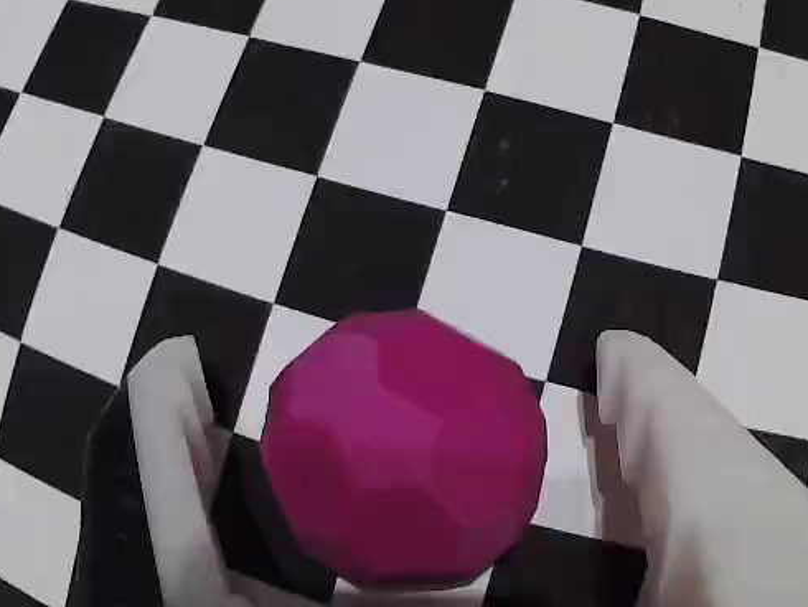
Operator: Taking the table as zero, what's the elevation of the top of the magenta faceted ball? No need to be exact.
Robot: 33 millimeters
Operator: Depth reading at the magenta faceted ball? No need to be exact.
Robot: 88 millimeters
